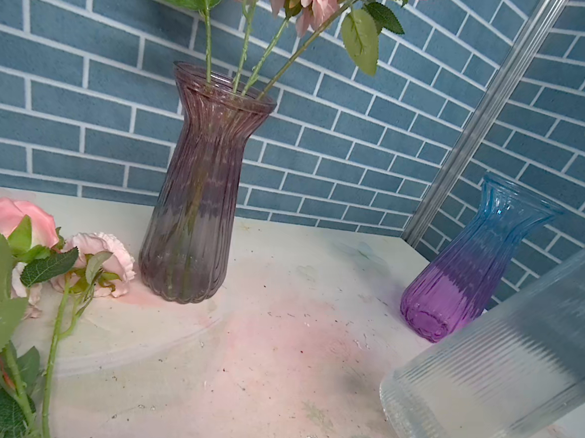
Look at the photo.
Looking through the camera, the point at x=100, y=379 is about 250 mm away.
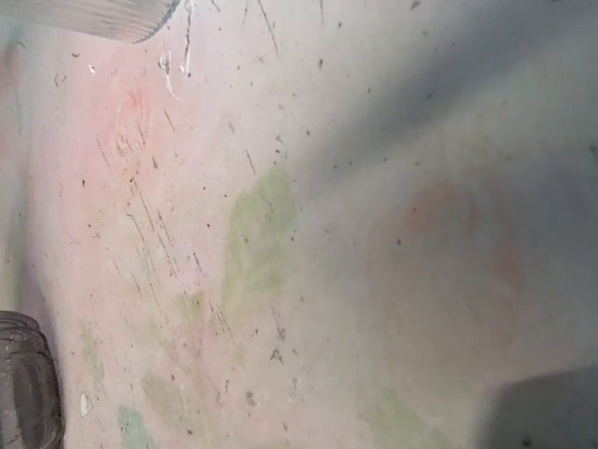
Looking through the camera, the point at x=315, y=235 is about 136 mm away.
